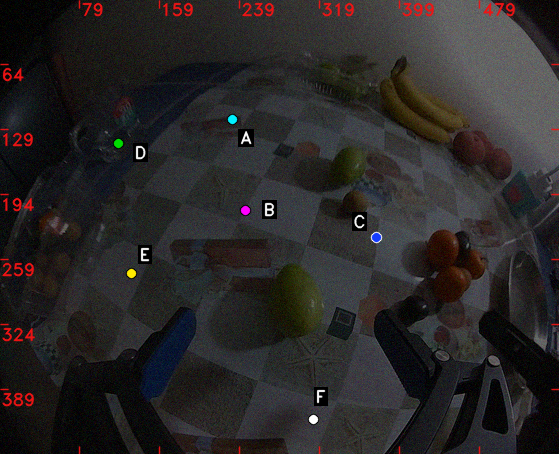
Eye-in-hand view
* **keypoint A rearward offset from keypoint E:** 10 cm
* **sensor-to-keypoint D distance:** 21 cm
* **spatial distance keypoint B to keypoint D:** 23 cm
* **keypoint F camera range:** 13 cm
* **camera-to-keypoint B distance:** 20 cm
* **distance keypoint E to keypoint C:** 24 cm
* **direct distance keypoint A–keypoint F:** 36 cm
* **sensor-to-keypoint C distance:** 20 cm
